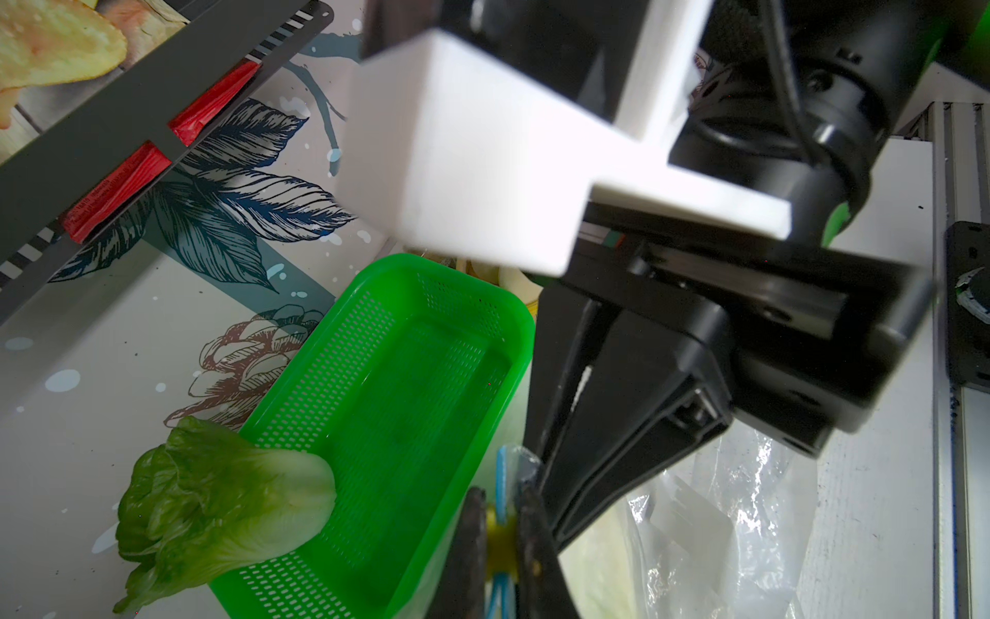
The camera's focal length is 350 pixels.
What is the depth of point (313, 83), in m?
0.506
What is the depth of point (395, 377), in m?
0.493
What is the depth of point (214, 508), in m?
0.295
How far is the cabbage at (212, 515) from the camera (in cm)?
30.0
